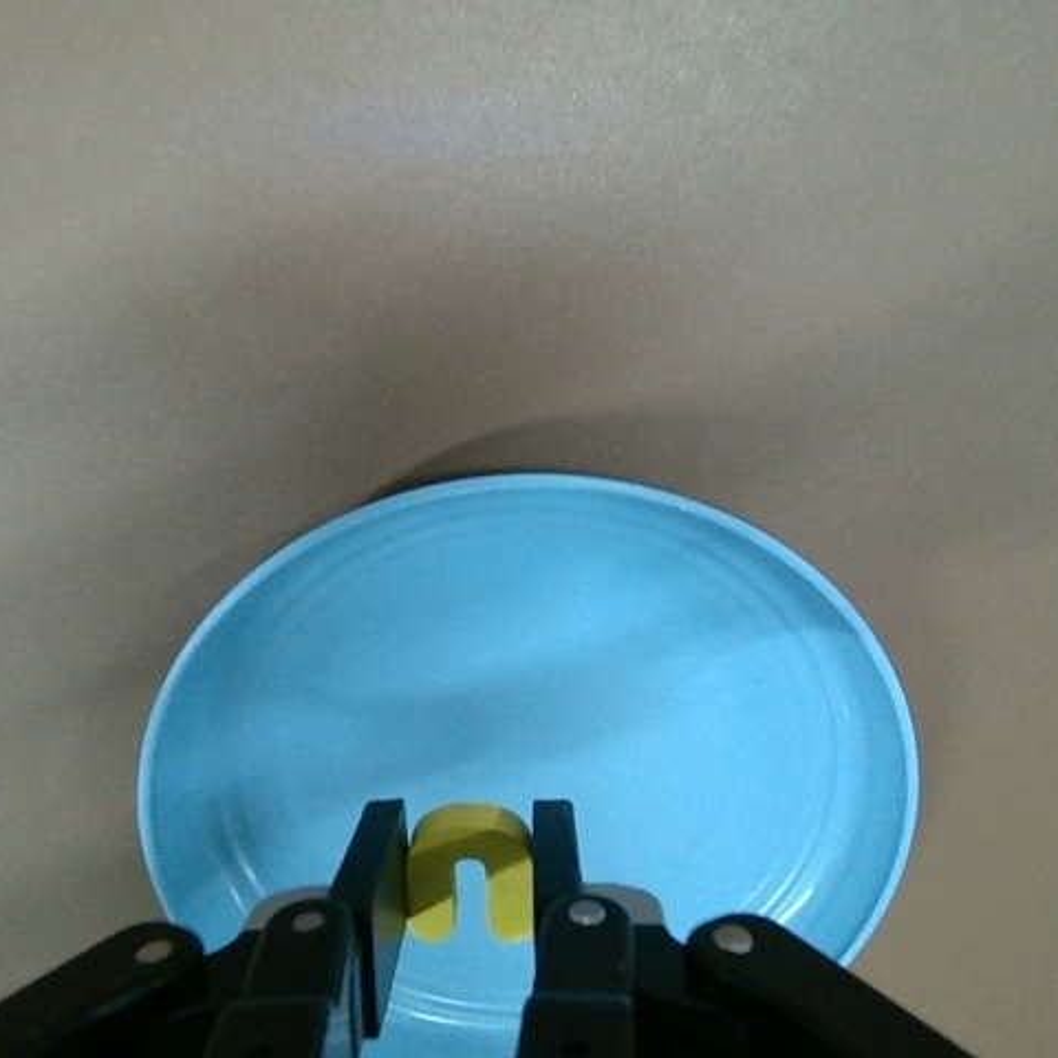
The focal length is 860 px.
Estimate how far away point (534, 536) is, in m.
0.21
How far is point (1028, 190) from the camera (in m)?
0.19
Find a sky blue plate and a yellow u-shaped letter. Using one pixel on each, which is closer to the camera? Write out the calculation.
Sky blue plate: at (512, 640), depth ≈ 22.1 cm
Yellow u-shaped letter: at (459, 832), depth ≈ 14.8 cm
Comparison: 14.8 < 22.1
Closer: yellow u-shaped letter
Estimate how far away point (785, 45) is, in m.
0.18
